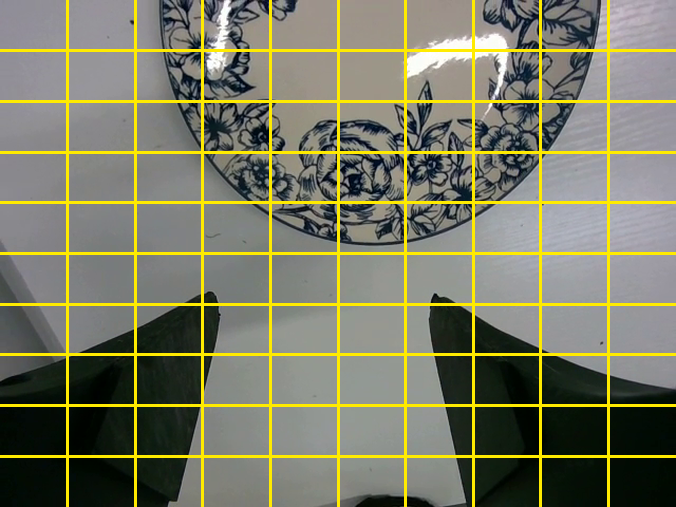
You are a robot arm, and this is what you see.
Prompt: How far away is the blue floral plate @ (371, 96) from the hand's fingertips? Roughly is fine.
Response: The fingertips are 137 millimeters from the blue floral plate @ (371, 96).

